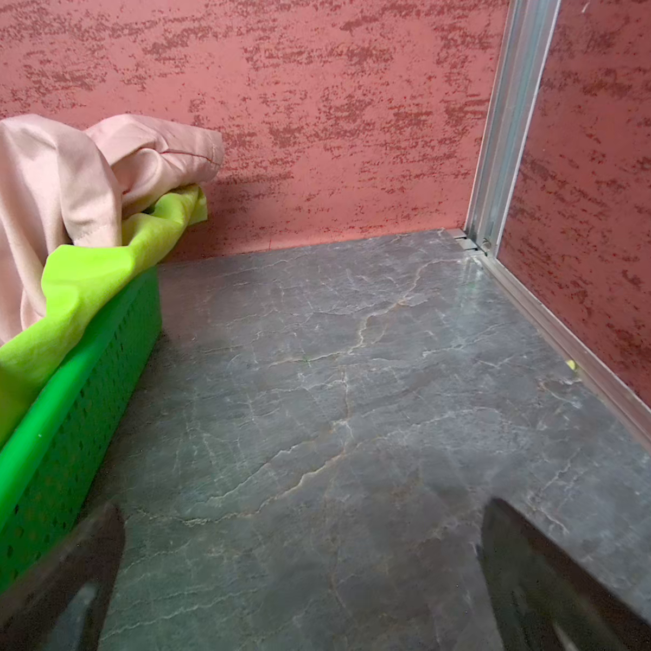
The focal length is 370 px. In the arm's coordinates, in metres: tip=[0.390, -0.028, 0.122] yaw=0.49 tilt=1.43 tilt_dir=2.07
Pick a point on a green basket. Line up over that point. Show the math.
Green basket: pixel (58, 457)
Spot straight below the gripper: below the picture
Offset right in the picture ≈ -0.114 m
Offset up in the picture ≈ 0.058 m
Picture right, in the arm's axes = (cos(yaw), sin(yaw)) = (cos(0.49), sin(0.49)) = (0.882, 0.471)
Picture up, in the arm's axes = (-sin(yaw), cos(yaw)) = (-0.471, 0.882)
Move = offset right * picture right + offset up * picture up = -0.114 * (0.882, 0.471) + 0.058 * (-0.471, 0.882) = (-0.128, -0.003) m
Goal = tip + move = (0.390, -0.028) + (-0.128, -0.003) = (0.262, -0.031) m
Length of the move = sqrt((-0.128)^2 + (-0.003)^2) = 0.128 m
Already lined up (within 0.02 m)? 0.128 >= 0.02, so no
